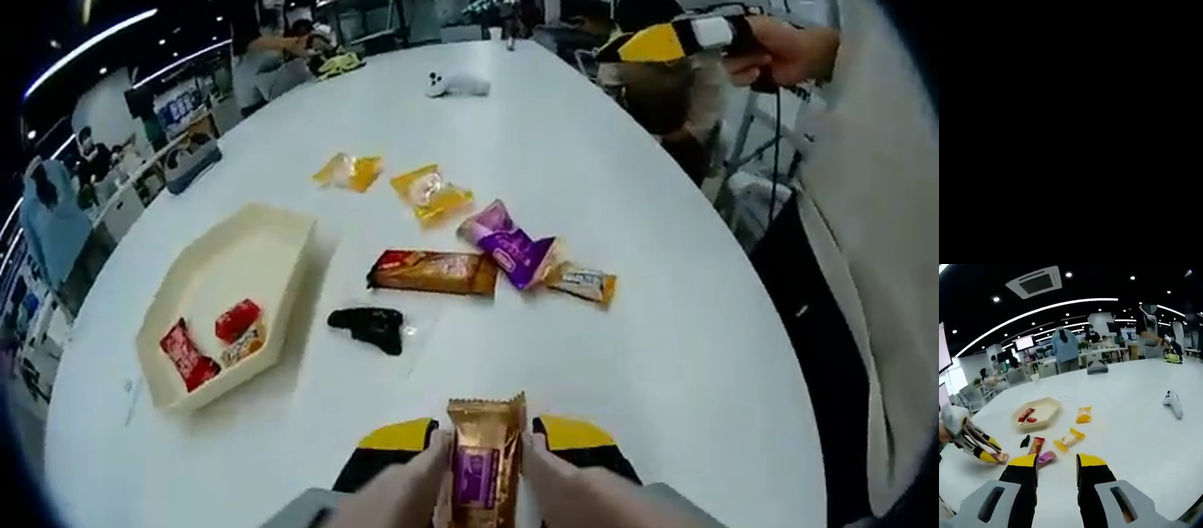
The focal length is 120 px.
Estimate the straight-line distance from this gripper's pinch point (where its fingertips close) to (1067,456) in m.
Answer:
0.154

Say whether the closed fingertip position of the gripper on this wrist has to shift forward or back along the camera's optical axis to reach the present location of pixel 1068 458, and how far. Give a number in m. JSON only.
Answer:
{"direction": "forward", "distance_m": 0.121}

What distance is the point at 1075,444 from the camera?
28.8 cm

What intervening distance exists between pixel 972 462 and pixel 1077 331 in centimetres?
594.7

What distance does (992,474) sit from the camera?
206mm

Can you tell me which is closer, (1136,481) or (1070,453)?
(1136,481)

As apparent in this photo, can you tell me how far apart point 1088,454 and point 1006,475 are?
225mm

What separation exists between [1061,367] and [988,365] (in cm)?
436.4

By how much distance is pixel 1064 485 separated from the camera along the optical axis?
0.593 ft

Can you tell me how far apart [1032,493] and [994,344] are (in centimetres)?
581.9

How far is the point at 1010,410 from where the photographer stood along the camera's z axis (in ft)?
1.889

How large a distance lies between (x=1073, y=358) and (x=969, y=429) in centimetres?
221.1

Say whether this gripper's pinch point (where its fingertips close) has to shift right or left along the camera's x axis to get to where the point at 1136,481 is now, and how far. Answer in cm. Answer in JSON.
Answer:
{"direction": "right", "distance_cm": 13.5}

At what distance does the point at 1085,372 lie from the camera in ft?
3.223

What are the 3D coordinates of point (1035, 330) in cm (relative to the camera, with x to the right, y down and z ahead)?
(-153.5, -306.0, 462.7)

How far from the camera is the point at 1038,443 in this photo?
0.970 feet

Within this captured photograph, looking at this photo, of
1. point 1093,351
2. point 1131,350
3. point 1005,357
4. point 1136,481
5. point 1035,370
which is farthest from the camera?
point 1131,350

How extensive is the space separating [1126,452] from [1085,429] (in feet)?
0.470

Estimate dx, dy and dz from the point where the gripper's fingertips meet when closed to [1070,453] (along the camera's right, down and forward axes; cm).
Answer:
(0.5, 8.1, 13.5)

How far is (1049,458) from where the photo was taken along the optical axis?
0.235 metres

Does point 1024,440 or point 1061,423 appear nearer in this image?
point 1024,440

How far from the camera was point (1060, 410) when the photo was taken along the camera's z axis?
476 millimetres

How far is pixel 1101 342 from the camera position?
364.4cm

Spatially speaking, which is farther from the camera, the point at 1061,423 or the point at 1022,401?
the point at 1022,401

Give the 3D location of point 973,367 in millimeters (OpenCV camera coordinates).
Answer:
(-4249, -1329, 3687)

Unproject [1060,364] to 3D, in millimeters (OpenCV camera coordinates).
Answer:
(-198, -643, 2300)

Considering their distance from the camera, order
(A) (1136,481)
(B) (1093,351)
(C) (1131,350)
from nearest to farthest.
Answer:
(A) (1136,481), (B) (1093,351), (C) (1131,350)
